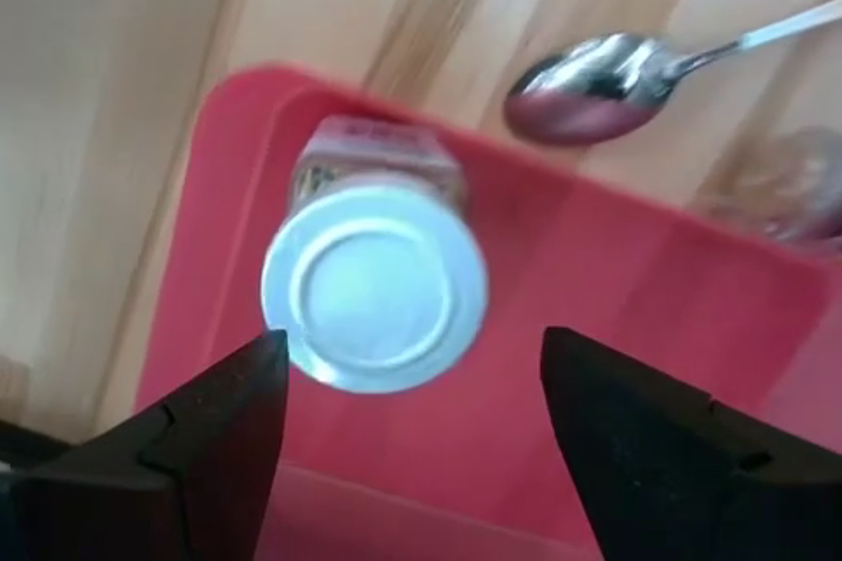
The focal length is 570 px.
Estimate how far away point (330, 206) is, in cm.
10.6
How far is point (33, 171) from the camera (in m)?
0.216
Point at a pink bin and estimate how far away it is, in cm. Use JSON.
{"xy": [621, 298], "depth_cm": 22.8}
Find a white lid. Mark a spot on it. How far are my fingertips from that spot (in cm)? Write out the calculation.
Where the fingertips would meet: at (416, 351), depth ≈ 11.0 cm
White lid: at (373, 288), depth ≈ 10.9 cm
Ahead = object depth − fingertip depth = 10.9 − 11.0 = -0.1 cm
Right of the fingertips ≈ -0.8 cm
Down from the fingertips ≈ -1.2 cm
Distance = √(ahead² + right² + down²) = √((-0.1)² + (-0.8)² + (-1.2)²) = 1.4 cm
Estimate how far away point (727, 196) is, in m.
0.210
